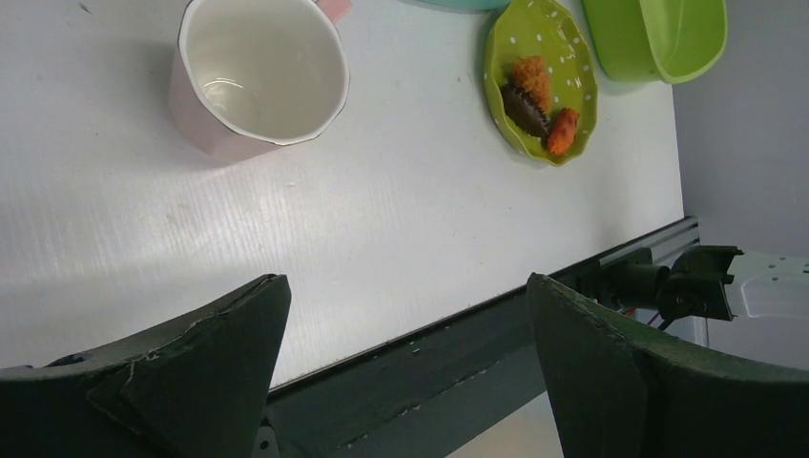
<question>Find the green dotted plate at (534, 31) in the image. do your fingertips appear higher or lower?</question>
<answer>Lower.</answer>
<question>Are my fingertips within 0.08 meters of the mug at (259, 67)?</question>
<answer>No.</answer>
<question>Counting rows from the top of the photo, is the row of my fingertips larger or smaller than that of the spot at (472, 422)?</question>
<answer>Smaller.</answer>
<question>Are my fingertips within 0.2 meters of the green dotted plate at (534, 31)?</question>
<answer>No.</answer>
